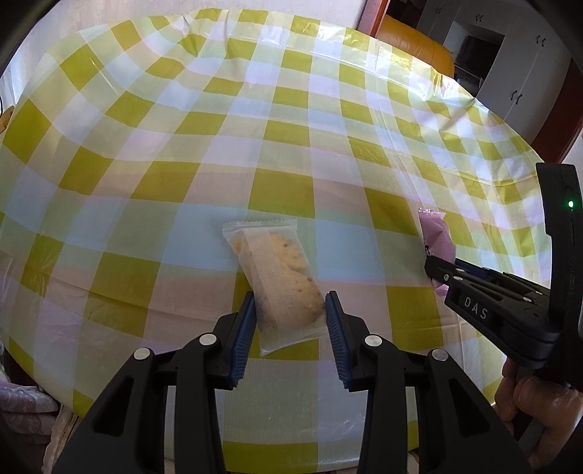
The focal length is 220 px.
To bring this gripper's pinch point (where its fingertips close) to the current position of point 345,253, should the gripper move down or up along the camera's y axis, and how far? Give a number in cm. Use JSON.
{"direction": "up", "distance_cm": 2.6}

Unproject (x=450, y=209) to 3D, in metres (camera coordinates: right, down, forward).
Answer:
(0.218, -0.046, 0.252)

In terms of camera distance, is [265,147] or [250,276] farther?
[265,147]

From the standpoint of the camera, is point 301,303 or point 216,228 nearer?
point 301,303

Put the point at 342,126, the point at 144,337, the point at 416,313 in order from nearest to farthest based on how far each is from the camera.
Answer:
the point at 144,337 → the point at 416,313 → the point at 342,126

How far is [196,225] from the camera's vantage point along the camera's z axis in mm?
163

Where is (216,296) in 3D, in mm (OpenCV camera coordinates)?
(-49, 35, 137)

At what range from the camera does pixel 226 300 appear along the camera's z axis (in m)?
0.137

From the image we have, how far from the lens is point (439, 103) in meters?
0.376

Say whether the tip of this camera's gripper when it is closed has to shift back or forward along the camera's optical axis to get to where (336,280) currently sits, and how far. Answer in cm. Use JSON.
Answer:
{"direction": "forward", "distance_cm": 3.0}

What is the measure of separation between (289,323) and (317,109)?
32.4 centimetres

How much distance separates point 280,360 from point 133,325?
0.324 ft

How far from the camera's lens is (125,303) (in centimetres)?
11.8

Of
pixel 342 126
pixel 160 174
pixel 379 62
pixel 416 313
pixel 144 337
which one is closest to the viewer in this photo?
pixel 144 337

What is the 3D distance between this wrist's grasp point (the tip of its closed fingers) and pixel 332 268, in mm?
49

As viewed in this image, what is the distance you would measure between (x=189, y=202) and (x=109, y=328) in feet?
0.393

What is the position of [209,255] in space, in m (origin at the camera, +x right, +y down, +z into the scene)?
(-0.059, 0.009, 0.152)

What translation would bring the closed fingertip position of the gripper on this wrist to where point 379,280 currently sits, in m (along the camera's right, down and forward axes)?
(0.069, -0.005, 0.037)

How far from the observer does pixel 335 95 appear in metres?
0.333

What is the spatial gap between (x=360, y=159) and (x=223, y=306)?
23.2 cm

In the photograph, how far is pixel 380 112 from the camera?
0.343m

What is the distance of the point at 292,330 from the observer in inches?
4.57

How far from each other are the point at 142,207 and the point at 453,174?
17.59 inches

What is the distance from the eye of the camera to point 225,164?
20.7 centimetres

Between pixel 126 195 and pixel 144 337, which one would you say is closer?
pixel 144 337

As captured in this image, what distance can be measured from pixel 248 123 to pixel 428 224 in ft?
0.791

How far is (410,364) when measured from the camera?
2.59 inches
